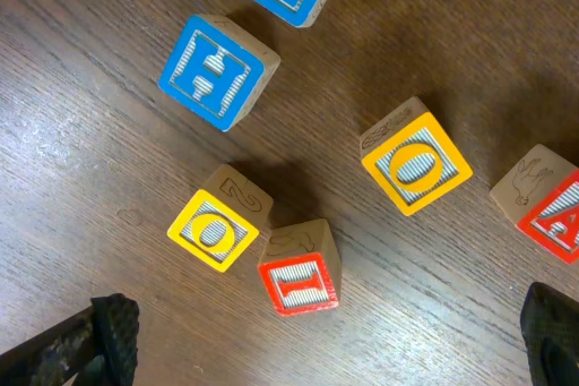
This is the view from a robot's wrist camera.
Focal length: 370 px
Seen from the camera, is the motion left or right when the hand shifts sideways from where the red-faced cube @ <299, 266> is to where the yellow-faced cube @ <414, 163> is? Right
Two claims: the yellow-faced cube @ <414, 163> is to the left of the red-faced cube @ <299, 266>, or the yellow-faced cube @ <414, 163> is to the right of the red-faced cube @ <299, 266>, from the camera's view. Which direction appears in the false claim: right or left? Left
